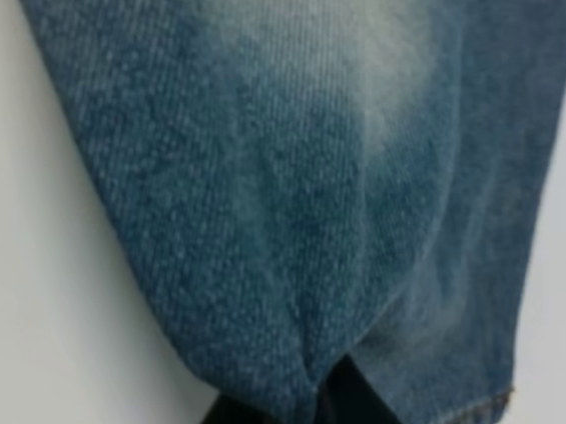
3D distance between point x=551, y=373 and point x=556, y=377 (metres):
0.003
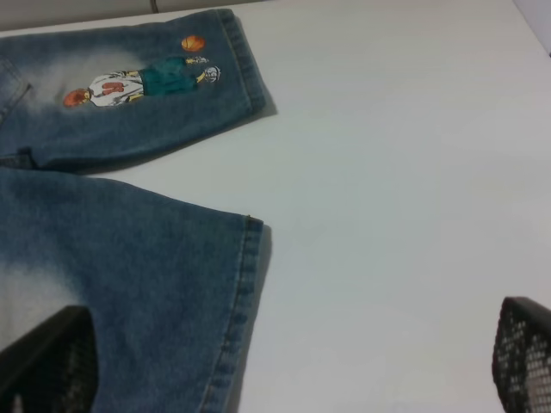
3D distance between point x=141, y=271 and point x=48, y=295 (metres):
0.074
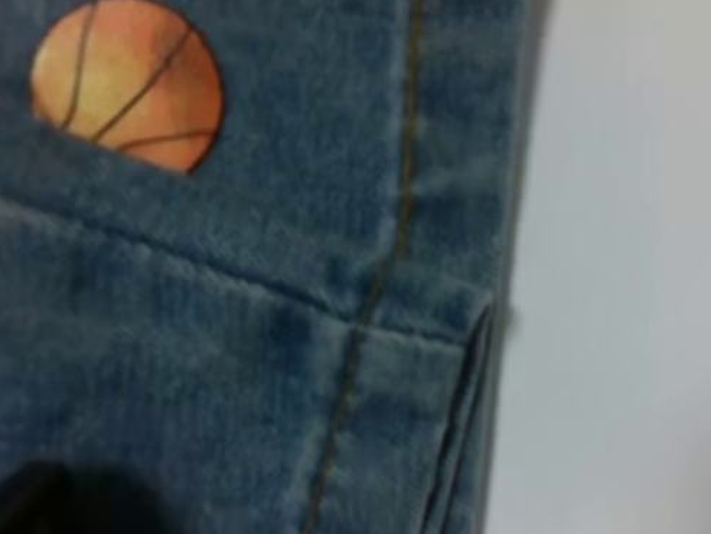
3D distance between point x=266, y=173 and point x=401, y=318 (metres):
0.029
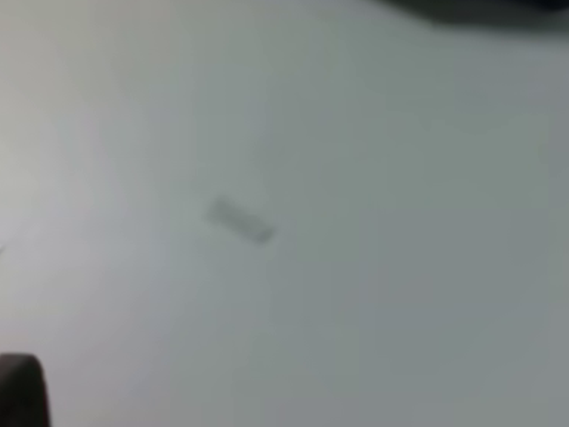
3D distance between point x=497, y=172 and point x=48, y=191 (metres):
0.206
